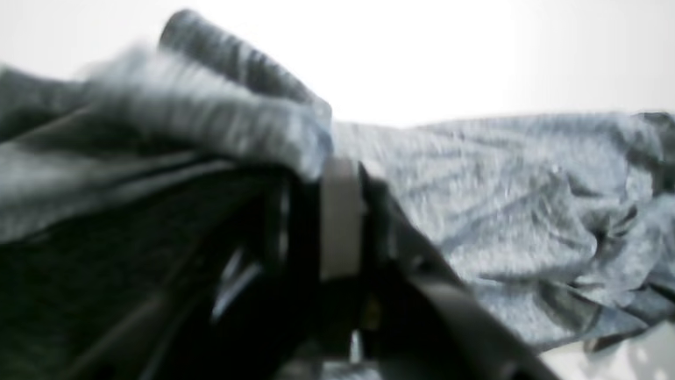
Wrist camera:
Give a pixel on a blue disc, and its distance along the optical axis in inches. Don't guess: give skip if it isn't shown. skip
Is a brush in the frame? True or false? false
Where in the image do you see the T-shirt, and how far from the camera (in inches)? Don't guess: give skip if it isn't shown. [507, 206], 10.6 inches
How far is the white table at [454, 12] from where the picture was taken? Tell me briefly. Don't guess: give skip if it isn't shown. About 12.3 inches.
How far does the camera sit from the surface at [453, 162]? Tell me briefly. It's 10.1 inches away.
